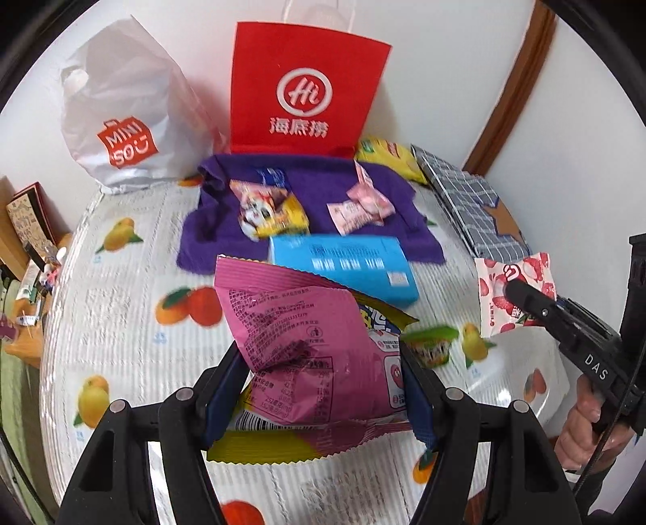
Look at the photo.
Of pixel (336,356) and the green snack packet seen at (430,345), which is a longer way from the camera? The green snack packet seen at (430,345)
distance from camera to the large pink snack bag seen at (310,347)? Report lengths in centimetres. About 9.1 cm
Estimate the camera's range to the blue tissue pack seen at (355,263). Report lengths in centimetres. About 25.5 cm
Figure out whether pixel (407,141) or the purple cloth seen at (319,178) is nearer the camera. The purple cloth seen at (319,178)
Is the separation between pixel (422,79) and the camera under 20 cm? No
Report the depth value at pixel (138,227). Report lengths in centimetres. About 29.3 cm
